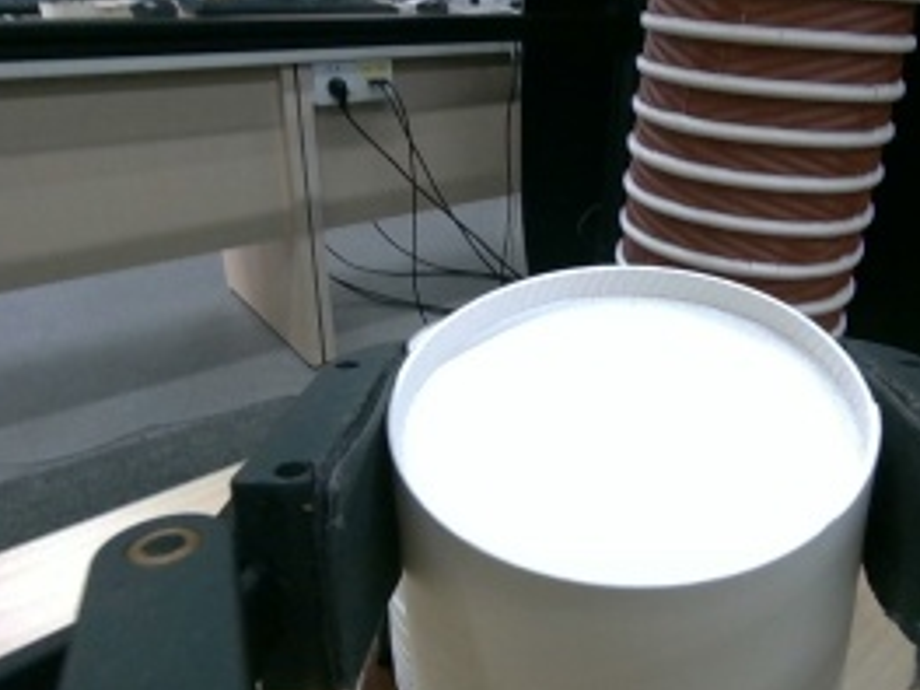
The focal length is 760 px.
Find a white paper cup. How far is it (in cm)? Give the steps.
Location: (631, 523)
Opposite edges: (400, 513), (862, 513)
Size in the image = 862 - 400 = 462 px
Actual size ≈ 4.8 cm
Depth = focal length · actual size / size in the image = 760 · 4.8 / 462 = 7.9 cm
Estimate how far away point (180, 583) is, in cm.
6.2
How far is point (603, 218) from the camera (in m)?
1.52
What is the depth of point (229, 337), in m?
1.87
